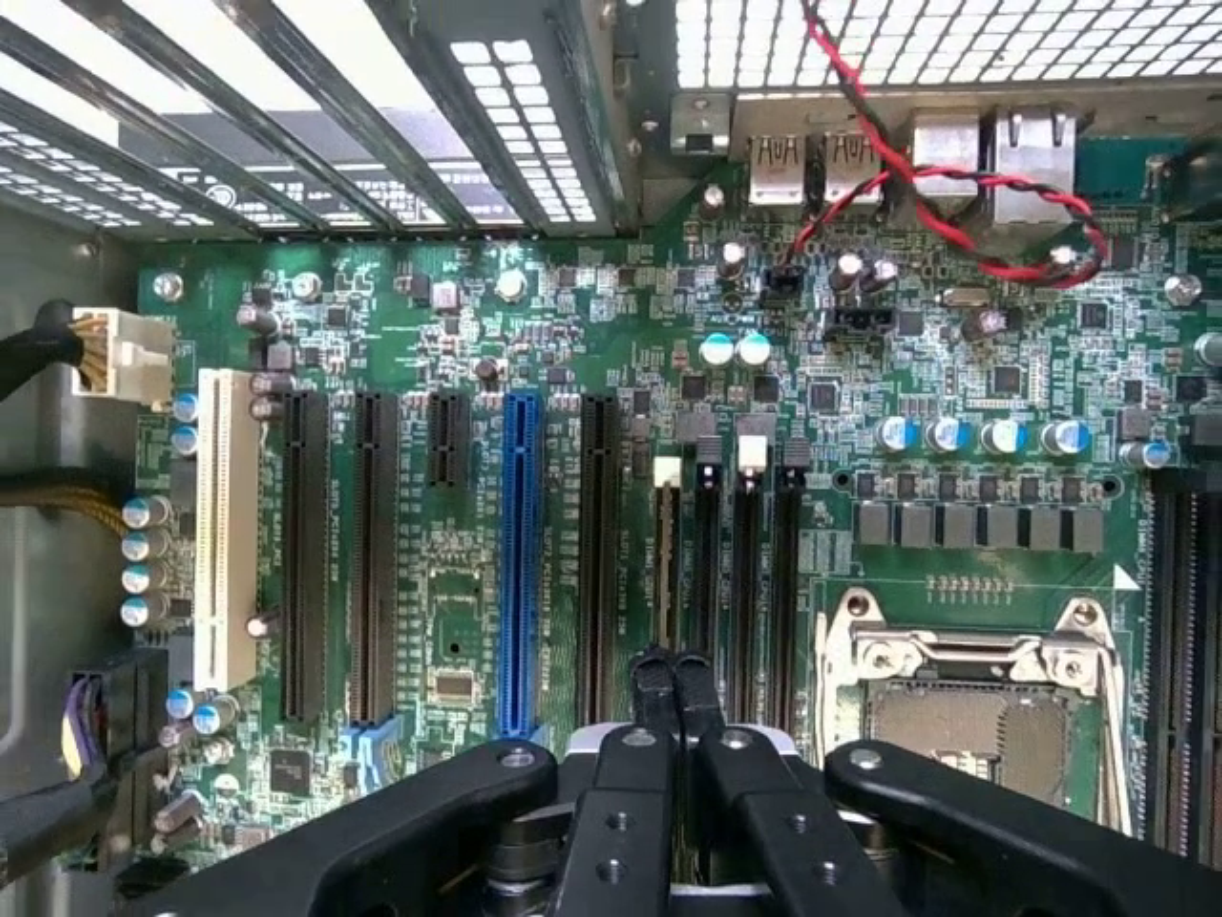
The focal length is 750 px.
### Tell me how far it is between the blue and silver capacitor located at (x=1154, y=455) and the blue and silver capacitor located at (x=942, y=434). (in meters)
0.050 meters

